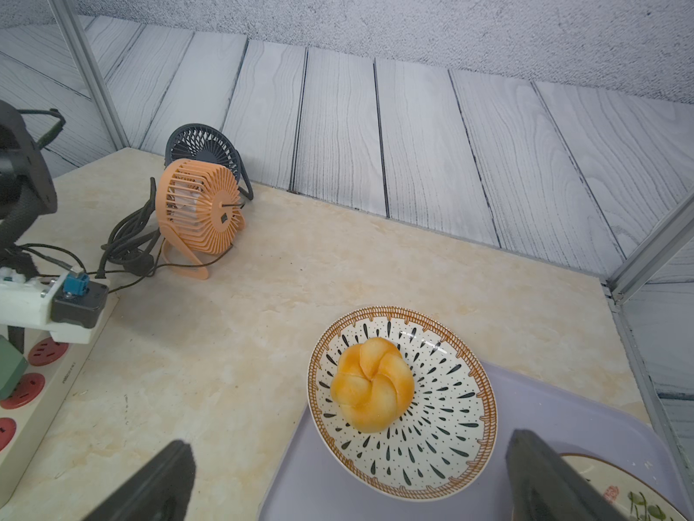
<question>Estimate the distance between the camera and the spot at pixel x=573, y=333.</question>
<answer>42.7 cm</answer>
<question>Straight-line distance, the spot at pixel x=573, y=333 to the spot at pixel x=649, y=74?</question>
<answer>33.2 cm</answer>
<question>Distance to the spot at pixel x=258, y=148 exceeds distance to the spot at pixel x=269, y=277 by how much?</question>
<answer>21.3 cm</answer>
<question>Camera distance of the spot at pixel x=640, y=42?</question>
<answer>40.9 cm</answer>
<question>What depth would a depth sensor at the camera report for the spot at pixel x=512, y=303?</question>
<answer>45.7 cm</answer>
